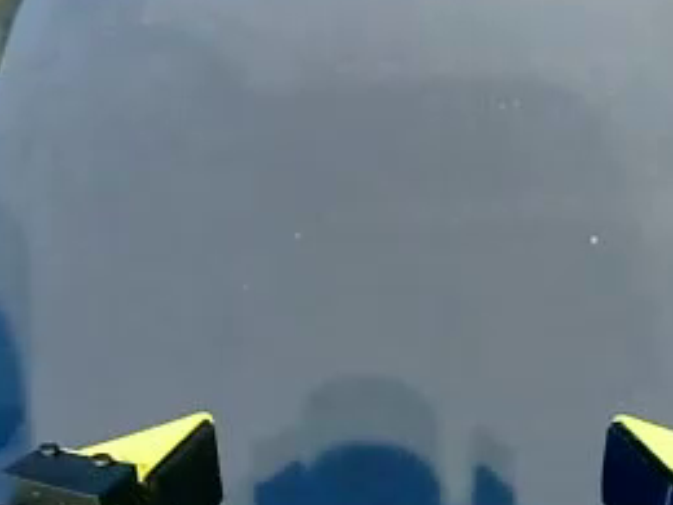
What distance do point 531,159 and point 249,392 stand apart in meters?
0.201

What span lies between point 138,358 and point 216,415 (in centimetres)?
5.3

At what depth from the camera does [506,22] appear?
1.068 feet

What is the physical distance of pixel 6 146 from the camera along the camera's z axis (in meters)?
0.326

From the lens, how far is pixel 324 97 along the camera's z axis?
0.316 meters

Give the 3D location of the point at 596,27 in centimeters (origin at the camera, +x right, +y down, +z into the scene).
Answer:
(17.5, -15.6, 32.1)

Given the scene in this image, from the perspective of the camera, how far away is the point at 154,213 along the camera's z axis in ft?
0.990

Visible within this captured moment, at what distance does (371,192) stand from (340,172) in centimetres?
2.1

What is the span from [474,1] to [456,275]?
193 millimetres

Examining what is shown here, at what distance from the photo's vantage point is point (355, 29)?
0.330 meters

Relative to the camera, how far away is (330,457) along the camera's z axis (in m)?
0.256

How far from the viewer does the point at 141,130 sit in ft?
1.048

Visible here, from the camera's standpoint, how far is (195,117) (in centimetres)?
31.9

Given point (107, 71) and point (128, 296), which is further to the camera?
point (107, 71)

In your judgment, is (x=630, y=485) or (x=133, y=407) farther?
(x=133, y=407)

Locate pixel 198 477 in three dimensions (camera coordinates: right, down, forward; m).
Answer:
(-0.031, 0.048, 0.108)

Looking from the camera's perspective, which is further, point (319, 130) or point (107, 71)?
point (107, 71)

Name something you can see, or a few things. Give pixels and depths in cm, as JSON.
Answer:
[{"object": "table", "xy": [330, 110], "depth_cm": 31.3}]
